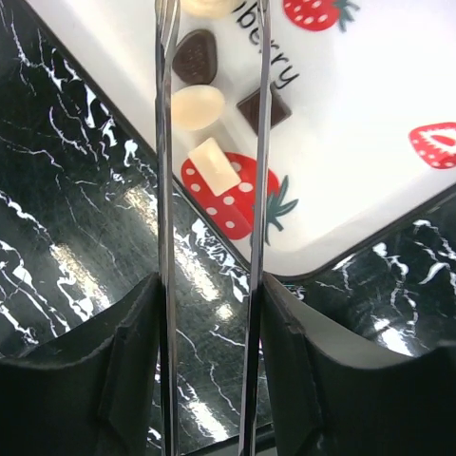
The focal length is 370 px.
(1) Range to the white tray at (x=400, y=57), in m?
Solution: The white tray at (x=400, y=57) sits about 0.228 metres away.
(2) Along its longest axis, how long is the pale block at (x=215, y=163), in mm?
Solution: I make the pale block at (x=215, y=163) about 36 millimetres.
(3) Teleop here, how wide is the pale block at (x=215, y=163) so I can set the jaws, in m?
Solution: Roughly 0.021 metres.
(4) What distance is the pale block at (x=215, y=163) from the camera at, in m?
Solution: I'd say 0.252 metres.
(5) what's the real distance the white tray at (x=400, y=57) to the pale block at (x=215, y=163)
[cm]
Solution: Roughly 13.2 centimetres.
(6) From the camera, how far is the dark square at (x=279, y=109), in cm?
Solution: Roughly 24.5 centimetres.
